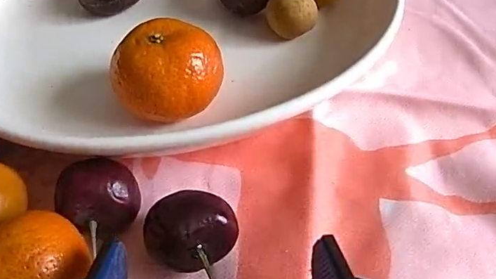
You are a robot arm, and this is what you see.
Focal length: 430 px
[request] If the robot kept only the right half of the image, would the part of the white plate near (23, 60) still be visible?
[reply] no
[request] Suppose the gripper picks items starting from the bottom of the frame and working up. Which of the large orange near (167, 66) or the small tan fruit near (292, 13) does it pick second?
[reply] the small tan fruit
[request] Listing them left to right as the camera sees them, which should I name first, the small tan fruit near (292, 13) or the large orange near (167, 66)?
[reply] the large orange
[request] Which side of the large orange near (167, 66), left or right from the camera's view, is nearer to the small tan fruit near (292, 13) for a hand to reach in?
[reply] right
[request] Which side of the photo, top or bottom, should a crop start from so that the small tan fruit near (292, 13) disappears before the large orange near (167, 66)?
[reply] top
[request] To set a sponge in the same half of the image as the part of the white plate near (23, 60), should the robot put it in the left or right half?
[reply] left
